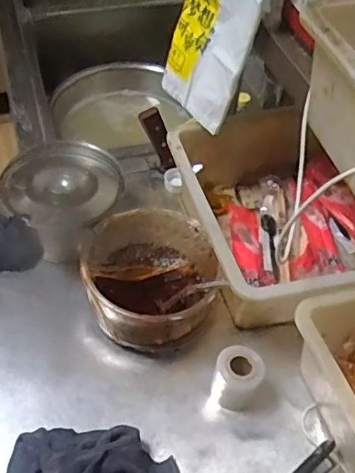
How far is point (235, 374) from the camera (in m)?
0.633
